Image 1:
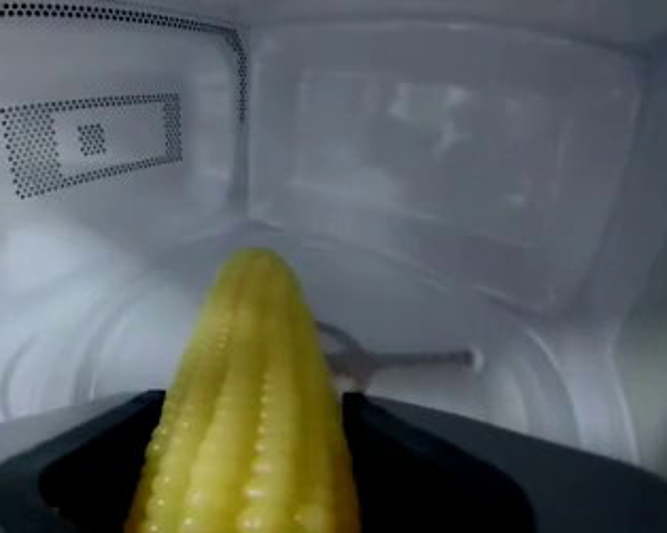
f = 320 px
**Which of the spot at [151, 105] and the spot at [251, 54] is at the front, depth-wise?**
The spot at [151, 105].

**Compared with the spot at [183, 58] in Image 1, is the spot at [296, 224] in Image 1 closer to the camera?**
No.

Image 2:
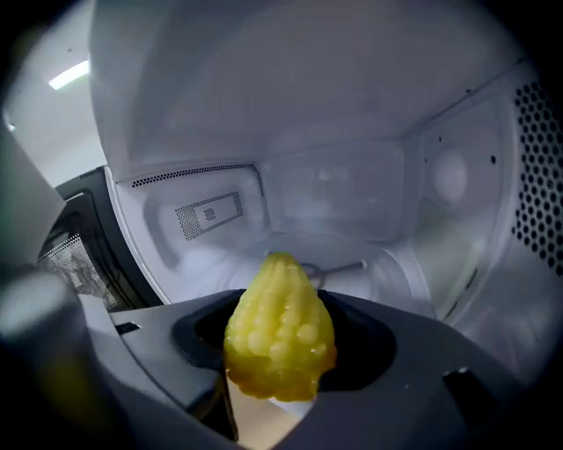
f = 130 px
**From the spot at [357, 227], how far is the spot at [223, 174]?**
26.3 cm.

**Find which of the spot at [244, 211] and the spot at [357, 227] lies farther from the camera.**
The spot at [244, 211].

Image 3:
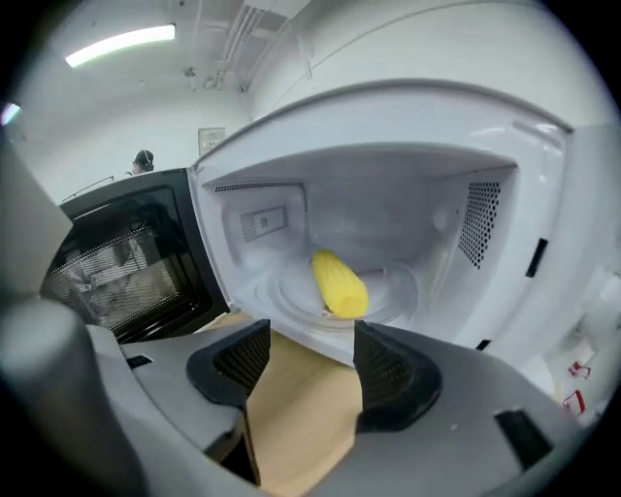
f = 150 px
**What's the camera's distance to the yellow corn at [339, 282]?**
16.2 cm.

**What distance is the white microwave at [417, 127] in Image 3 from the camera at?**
4.6 cm.

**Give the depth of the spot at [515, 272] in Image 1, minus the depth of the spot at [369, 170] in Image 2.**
3.5 cm.

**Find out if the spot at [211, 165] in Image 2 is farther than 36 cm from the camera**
No.

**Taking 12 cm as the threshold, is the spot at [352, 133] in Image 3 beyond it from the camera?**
No.

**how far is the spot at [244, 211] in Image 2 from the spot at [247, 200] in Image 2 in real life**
2.5 cm.

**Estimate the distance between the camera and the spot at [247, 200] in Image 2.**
28.8 cm.

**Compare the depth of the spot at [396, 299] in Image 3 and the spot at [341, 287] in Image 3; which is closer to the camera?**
The spot at [341, 287] in Image 3.

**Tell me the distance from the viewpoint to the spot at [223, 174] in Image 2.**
22.1 cm.

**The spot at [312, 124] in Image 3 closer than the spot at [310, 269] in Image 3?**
Yes.

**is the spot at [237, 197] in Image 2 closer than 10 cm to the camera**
No.

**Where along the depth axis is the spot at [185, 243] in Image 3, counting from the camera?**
16.5 cm.

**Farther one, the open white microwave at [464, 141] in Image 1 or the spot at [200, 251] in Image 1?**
The spot at [200, 251] in Image 1.

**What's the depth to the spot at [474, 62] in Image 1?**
17.3 cm.

